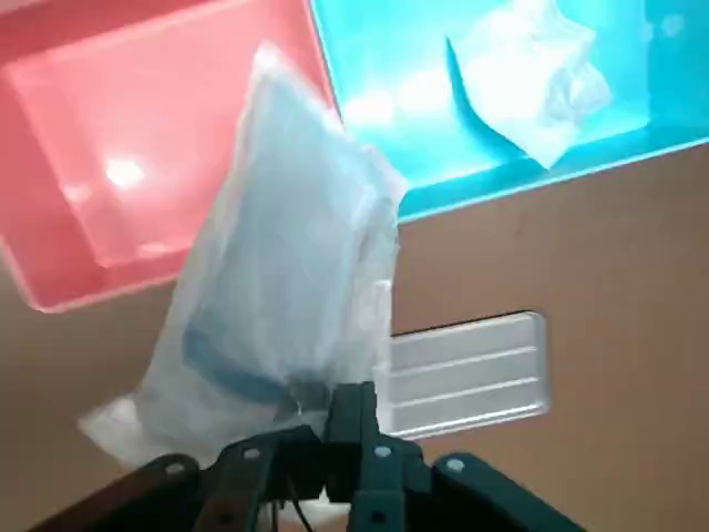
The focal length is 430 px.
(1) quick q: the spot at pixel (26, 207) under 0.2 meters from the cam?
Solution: no
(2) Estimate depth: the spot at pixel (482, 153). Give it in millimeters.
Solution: approximately 454 millimeters
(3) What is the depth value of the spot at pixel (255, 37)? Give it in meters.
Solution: approximately 0.420 meters
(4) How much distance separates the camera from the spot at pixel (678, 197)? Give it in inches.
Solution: approximately 18.5 inches
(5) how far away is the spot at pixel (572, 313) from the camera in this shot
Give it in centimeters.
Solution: approximately 50.9 centimeters
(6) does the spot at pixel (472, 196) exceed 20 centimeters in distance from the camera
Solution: yes
